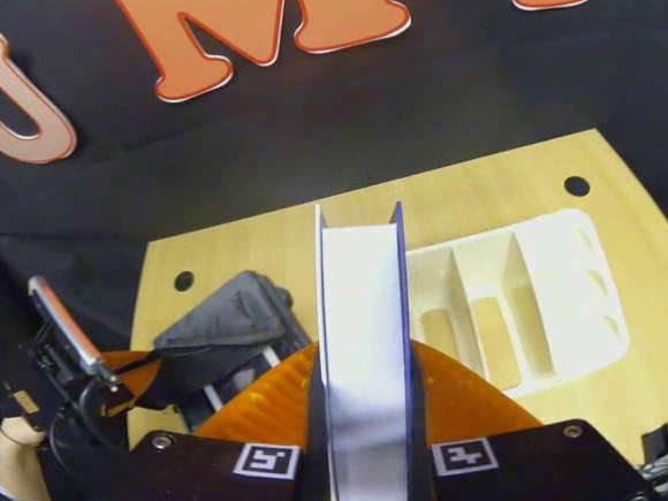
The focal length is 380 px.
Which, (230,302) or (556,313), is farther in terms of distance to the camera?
(230,302)

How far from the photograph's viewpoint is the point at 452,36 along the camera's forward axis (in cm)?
41.8

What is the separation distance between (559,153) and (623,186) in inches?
6.72

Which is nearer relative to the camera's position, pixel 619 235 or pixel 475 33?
pixel 475 33

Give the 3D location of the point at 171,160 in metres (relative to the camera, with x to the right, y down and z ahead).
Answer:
(-0.295, -0.172, 0.596)

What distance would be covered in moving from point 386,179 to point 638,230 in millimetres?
538

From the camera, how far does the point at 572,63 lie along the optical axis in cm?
46.7

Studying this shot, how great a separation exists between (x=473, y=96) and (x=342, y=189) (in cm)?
35.0

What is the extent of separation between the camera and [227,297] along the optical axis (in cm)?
67.6

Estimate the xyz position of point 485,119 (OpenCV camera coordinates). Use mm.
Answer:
(282, -269, 601)

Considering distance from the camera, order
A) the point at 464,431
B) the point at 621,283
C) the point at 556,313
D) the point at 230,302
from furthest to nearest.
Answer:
the point at 230,302, the point at 621,283, the point at 556,313, the point at 464,431

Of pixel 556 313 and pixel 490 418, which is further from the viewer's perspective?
pixel 556 313

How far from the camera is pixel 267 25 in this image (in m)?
0.378

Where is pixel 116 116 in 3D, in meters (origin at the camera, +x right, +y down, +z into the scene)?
(-0.350, -0.223, 0.474)

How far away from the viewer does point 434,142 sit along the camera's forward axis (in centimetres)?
65.2

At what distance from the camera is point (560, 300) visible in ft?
1.238

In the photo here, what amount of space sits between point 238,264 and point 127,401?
48.9 centimetres

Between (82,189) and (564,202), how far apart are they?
949 mm

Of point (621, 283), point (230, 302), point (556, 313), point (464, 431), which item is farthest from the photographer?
point (230, 302)

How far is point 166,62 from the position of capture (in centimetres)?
40.2

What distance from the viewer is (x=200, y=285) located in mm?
784

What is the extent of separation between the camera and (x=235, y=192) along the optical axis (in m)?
0.731

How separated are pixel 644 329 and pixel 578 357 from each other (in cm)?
22.7
